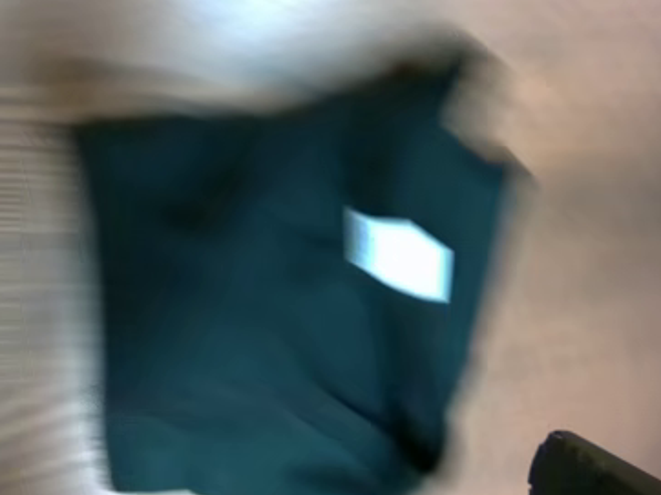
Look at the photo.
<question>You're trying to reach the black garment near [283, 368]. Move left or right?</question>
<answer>Right.</answer>
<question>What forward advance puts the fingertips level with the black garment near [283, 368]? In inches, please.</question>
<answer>Approximately 8.1 inches.</answer>
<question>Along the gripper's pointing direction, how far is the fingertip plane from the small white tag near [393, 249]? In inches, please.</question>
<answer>Approximately 8.4 inches.</answer>
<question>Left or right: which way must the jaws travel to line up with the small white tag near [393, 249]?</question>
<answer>Right.</answer>
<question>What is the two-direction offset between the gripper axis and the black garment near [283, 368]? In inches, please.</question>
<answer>Right by 0.6 inches and down by 5.7 inches.</answer>
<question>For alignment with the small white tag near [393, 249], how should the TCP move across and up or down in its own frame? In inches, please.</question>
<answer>Right by 2.9 inches and down by 2.8 inches.</answer>
